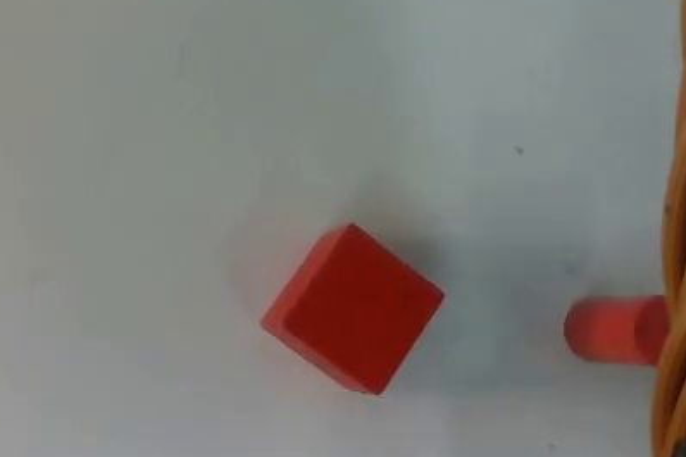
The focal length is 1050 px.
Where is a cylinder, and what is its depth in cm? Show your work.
Pixel: (617, 330)
Edges: (616, 297), (616, 363)
Size in pixels = 363 - 297 = 66 px
Physical size ≈ 2.7 cm
Depth = focal length · physical size / size in pixels = 1050 · 2.7 / 66 = 43.0 cm
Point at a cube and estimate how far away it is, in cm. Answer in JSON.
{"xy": [354, 307], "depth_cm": 39.8}
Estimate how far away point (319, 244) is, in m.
0.435
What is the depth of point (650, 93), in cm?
50.2
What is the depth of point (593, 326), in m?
0.451
